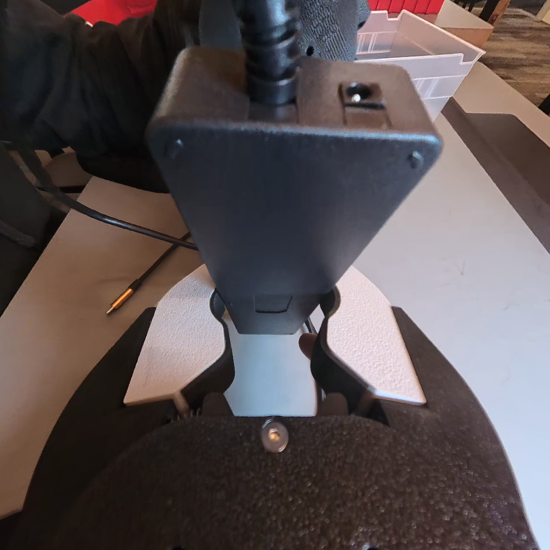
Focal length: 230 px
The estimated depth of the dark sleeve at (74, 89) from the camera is 23.2 centimetres.
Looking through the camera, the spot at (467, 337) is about 20.8 centimetres away.
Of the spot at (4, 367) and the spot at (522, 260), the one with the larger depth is the spot at (522, 260).
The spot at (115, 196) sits 29.5 centimetres from the camera.
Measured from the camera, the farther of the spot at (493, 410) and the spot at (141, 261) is the spot at (141, 261).
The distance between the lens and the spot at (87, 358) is 19.2 centimetres.
